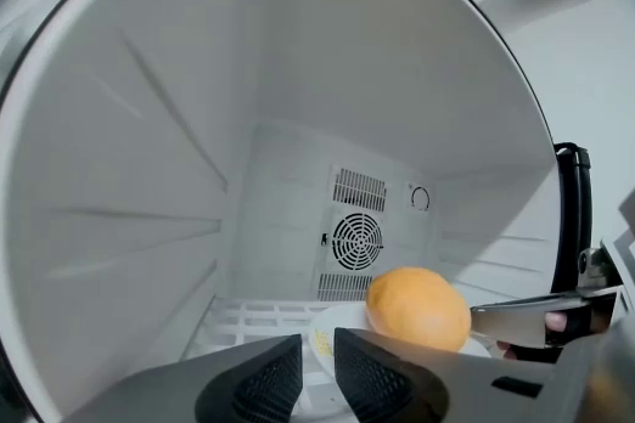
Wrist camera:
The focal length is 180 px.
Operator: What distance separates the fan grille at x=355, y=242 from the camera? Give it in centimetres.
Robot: 24 cm.
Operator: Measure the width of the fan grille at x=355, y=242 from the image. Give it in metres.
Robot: 0.08 m.
